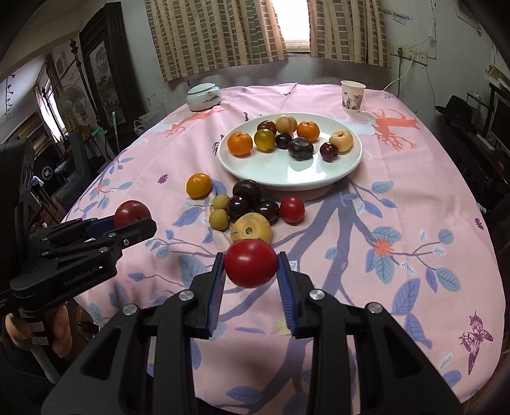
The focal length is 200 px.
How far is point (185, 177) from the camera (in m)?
0.352
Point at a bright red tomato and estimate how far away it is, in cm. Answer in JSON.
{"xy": [250, 263], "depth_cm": 10.5}
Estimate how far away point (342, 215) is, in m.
0.237
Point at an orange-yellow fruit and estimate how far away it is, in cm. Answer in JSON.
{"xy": [198, 185], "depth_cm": 29.2}
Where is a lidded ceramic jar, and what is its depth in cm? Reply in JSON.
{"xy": [204, 96], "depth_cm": 60.6}
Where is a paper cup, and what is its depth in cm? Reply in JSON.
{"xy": [352, 96], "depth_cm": 41.4}
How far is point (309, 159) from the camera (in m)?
0.317
